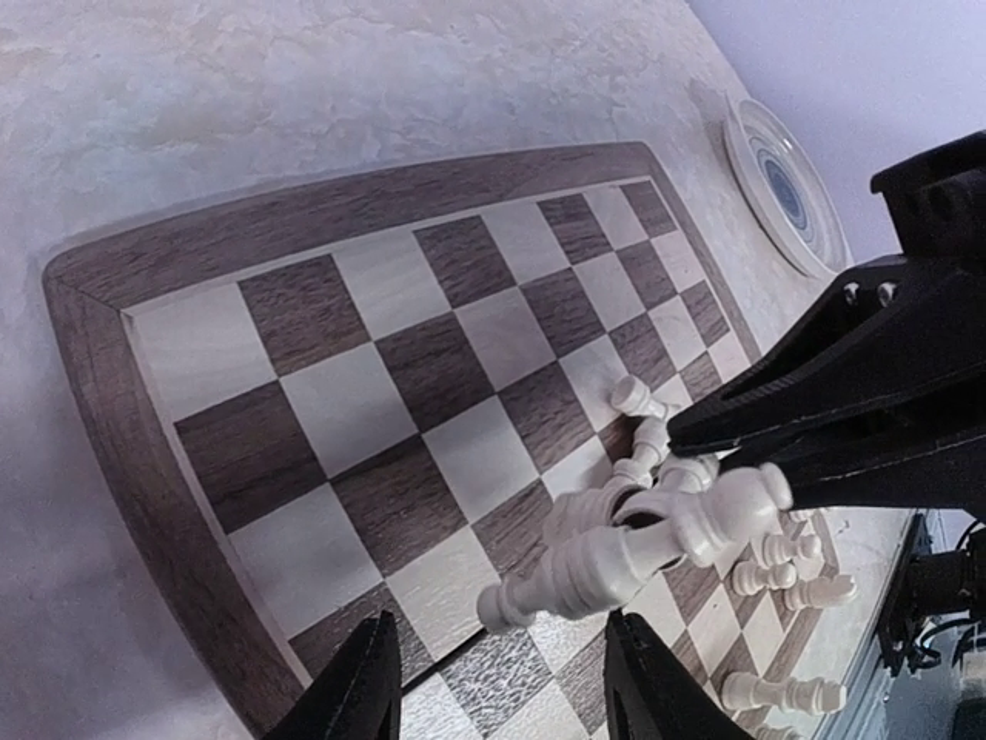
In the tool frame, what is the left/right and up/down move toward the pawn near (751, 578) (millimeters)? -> right 110 mm / down 84 mm
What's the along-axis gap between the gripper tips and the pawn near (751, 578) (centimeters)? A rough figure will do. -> roughly 8 cm
